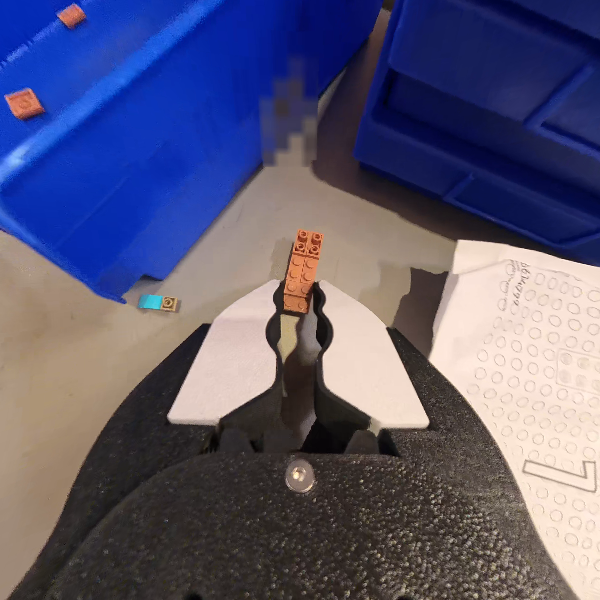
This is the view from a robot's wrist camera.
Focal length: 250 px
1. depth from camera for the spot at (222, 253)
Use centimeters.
From where the picture was taken, the spot at (222, 253) is about 16.2 cm away.
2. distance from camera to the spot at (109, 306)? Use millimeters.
The camera is separated from the spot at (109, 306) by 149 mm.
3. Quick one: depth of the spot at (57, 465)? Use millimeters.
The camera sees the spot at (57, 465) at a depth of 130 mm.
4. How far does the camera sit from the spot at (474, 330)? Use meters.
The camera sees the spot at (474, 330) at a depth of 0.125 m.
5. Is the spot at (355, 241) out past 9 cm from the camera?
yes
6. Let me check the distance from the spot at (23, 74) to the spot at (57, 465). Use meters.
The Euclidean distance from the spot at (23, 74) to the spot at (57, 465) measures 0.253 m.
